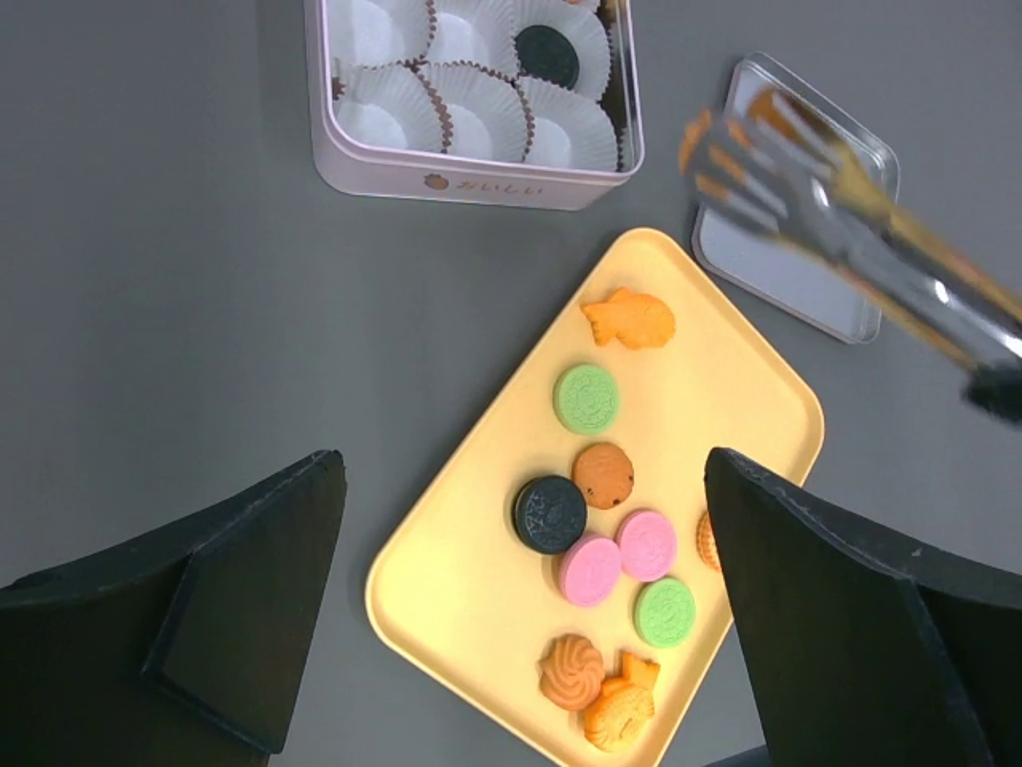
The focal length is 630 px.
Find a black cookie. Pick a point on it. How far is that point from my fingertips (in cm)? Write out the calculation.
Where the fingertips would meet: pixel (523, 465), depth ~ 14.9 cm
Black cookie: pixel (551, 515), depth ~ 36.3 cm
Forward = object depth - fingertip depth = 36.3 - 14.9 = 21.4 cm
Right of the fingertips ~ 1.8 cm
Down from the fingertips ~ 5.7 cm
Distance = sqrt(forward**2 + right**2 + down**2) = sqrt(21.4**2 + 1.8**2 + 5.7**2) = 22.2 cm
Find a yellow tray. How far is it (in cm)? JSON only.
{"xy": [463, 600], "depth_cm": 34.9}
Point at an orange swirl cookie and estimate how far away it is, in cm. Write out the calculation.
Pixel: (572, 667)
Opposite edges: (554, 701), (591, 644)
Span in pixels = sqrt((591 - 554)**2 + (701 - 644)**2) = 68 px
Real span ~ 3.8 cm
Distance from the camera = focal length * real span / span in pixels = 630 * 3.8 / 68 = 35.2 cm
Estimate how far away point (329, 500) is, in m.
0.139
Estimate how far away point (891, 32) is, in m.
0.567
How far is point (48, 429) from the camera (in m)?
0.280
